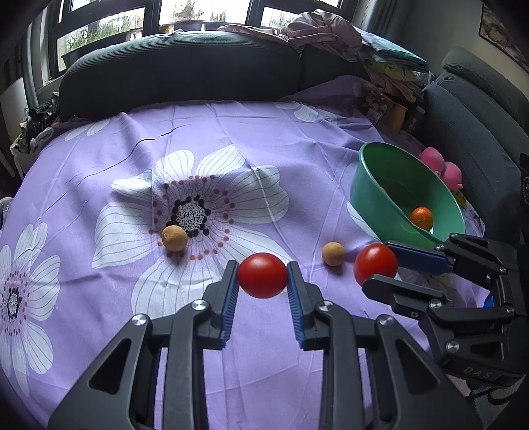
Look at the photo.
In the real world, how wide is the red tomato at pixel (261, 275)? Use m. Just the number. 0.027
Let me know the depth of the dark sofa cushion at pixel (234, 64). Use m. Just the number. 0.436
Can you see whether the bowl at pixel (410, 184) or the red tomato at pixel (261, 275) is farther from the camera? bowl
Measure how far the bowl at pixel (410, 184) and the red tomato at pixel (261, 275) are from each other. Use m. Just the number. 0.352
